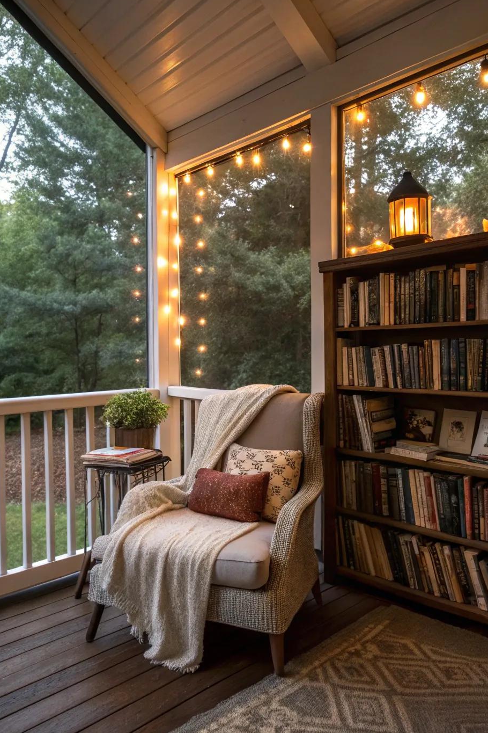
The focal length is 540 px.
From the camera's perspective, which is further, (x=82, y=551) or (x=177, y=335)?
(x=177, y=335)

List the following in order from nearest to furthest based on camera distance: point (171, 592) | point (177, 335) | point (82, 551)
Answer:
1. point (171, 592)
2. point (82, 551)
3. point (177, 335)

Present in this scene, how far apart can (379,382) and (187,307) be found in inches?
64.1

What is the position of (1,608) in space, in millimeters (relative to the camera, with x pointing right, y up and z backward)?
(-1147, -1145, -2563)

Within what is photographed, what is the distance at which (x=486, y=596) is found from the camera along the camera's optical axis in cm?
213

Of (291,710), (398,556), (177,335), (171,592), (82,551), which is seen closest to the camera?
(291,710)

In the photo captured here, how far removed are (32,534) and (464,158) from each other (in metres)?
2.91

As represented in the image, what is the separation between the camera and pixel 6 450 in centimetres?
294

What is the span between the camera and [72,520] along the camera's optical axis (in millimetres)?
2961

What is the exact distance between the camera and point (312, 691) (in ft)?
5.94

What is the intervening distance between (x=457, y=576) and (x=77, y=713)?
5.01ft

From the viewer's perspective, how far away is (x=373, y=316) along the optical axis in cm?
250

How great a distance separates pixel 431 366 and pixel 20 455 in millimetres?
2156

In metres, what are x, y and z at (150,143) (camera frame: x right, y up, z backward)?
(-0.62, 1.49, -3.64)

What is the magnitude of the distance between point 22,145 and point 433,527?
2915 mm

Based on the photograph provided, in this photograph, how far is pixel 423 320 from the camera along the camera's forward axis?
91.7 inches

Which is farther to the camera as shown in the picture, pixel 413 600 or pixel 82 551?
pixel 82 551

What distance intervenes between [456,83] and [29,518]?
9.57 ft

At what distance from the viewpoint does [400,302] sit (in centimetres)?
241

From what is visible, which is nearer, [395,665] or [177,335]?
[395,665]

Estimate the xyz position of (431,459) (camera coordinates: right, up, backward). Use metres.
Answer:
(0.81, -0.41, -2.32)

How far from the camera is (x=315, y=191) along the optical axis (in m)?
2.84

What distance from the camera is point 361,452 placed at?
2545mm
